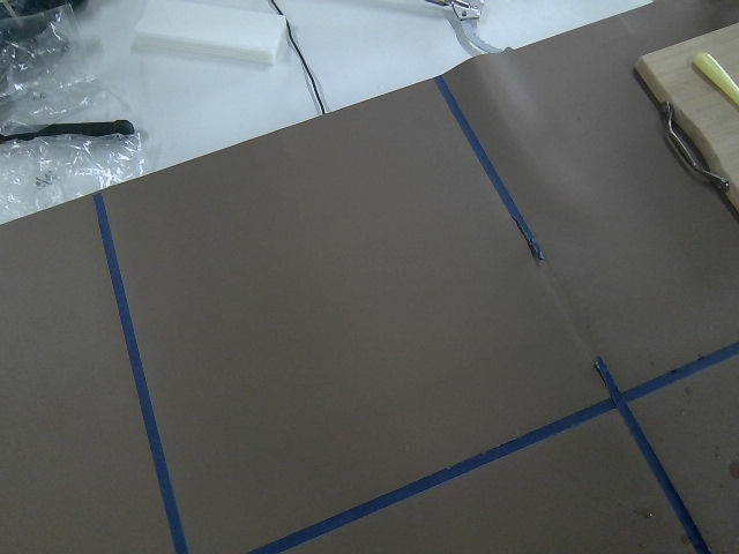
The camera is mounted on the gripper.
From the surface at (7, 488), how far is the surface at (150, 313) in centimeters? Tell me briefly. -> Best guess: 19.5 cm.
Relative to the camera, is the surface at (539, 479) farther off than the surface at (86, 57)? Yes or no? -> no
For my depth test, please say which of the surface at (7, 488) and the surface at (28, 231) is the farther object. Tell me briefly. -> That's the surface at (28, 231).
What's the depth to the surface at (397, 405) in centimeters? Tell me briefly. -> 49.2 cm from the camera.
